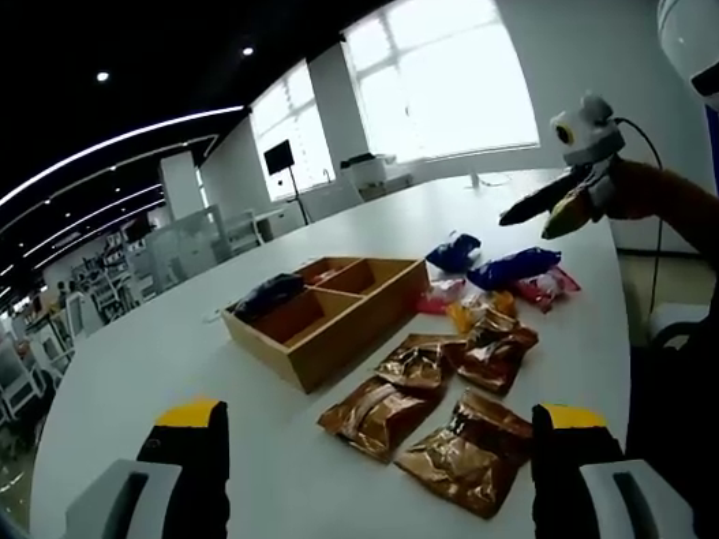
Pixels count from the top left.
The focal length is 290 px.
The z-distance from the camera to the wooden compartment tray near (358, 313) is 271 millimetres.
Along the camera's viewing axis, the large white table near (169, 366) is 339 millimetres out.
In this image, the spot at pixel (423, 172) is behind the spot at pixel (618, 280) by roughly 2360 millimetres.
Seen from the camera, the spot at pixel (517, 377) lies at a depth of 181 millimetres.
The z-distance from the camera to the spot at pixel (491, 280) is 283 millimetres.
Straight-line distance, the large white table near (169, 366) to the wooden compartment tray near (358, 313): 307 millimetres.
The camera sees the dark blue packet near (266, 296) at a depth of 318 millimetres.
